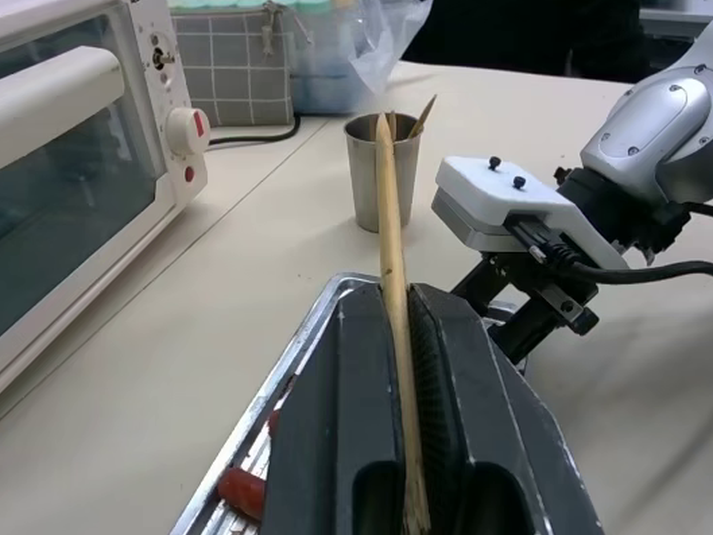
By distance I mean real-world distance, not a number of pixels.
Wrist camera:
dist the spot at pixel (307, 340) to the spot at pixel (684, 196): 22.1cm
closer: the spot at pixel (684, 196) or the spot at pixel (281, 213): the spot at pixel (684, 196)
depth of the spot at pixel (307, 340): 33.9cm
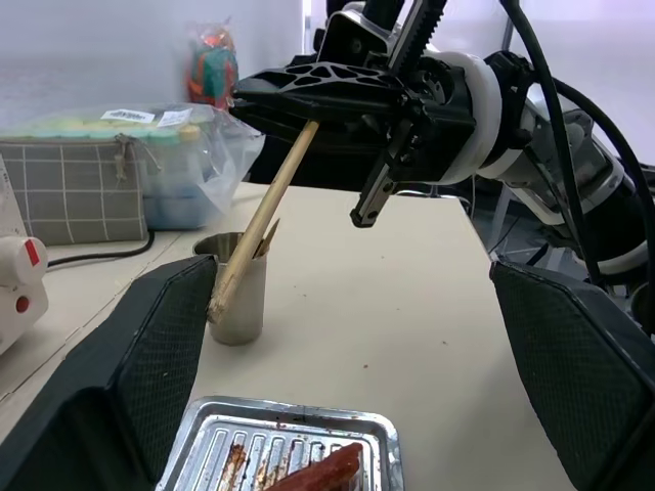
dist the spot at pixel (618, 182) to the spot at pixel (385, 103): 18.1cm
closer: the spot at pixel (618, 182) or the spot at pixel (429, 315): the spot at pixel (618, 182)
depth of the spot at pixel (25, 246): 28.6cm
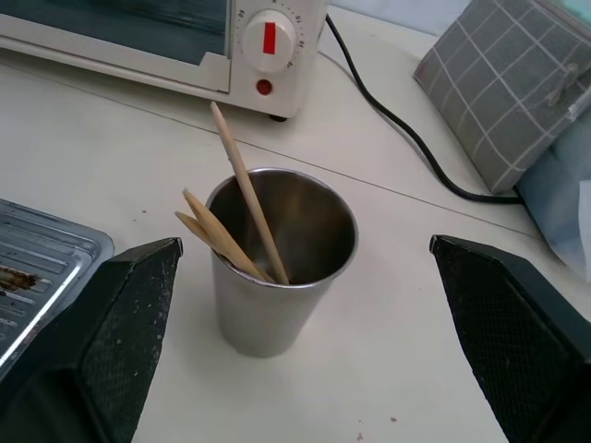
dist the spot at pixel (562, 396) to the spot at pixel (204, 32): 33.1cm
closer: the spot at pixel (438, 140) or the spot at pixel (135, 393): the spot at pixel (135, 393)
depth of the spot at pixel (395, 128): 37.4cm
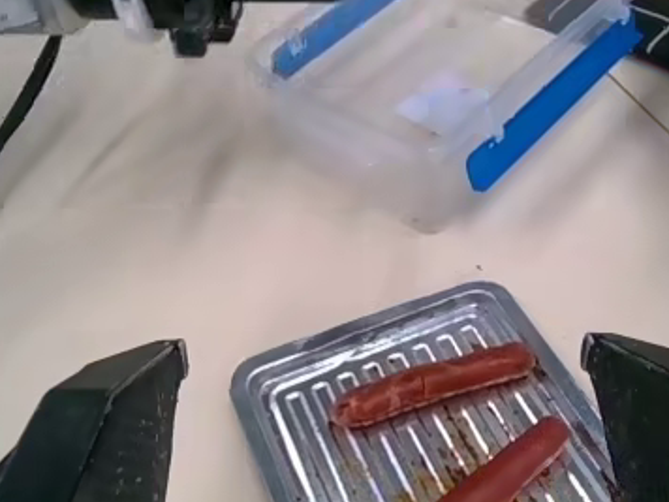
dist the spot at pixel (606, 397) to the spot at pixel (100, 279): 35.1cm
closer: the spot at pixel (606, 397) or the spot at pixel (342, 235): the spot at pixel (606, 397)
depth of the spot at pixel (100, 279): 40.6cm
